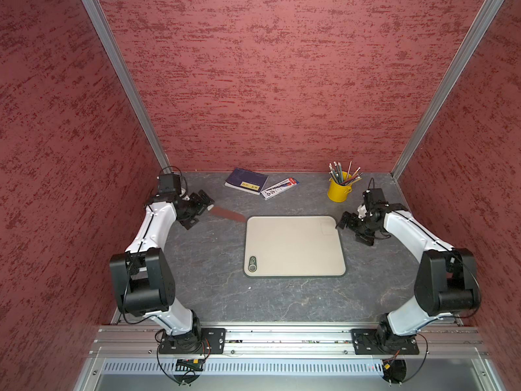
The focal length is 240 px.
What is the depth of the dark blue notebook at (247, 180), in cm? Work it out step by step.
Endpoints: (230, 173), (264, 186)
Real span ≈ 18.9 cm
Span in pixels = sqrt((264 - 230)^2 + (186 - 173)^2) = 36 px
Distance from the camera = focal length * real span / span in pixels = 240 * 18.9 / 36 = 126.0 cm
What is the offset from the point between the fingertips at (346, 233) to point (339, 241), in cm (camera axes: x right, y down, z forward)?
-1.0, 4.2, 5.8
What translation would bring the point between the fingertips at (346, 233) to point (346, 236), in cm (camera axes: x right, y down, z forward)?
2.6, 2.4, 8.2
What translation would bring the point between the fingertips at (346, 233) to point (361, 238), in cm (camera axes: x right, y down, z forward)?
2.5, 0.2, -9.1
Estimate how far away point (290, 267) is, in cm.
90.9
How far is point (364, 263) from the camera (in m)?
0.929
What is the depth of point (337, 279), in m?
0.889
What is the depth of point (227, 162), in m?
1.225
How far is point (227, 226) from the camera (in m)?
1.035
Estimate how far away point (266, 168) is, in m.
1.257
